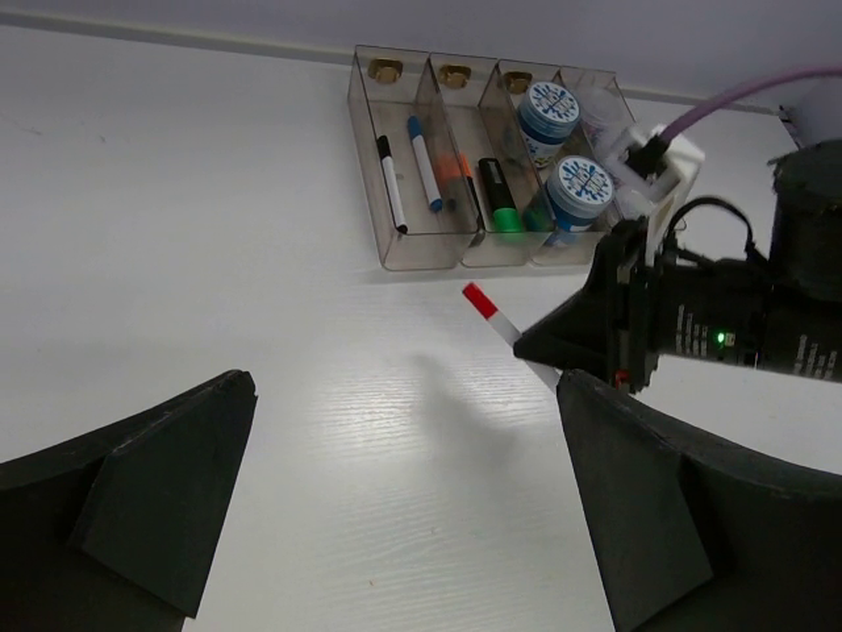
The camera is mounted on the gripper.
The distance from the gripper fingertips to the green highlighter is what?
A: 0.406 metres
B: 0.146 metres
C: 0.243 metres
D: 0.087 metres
A: 0.406 metres
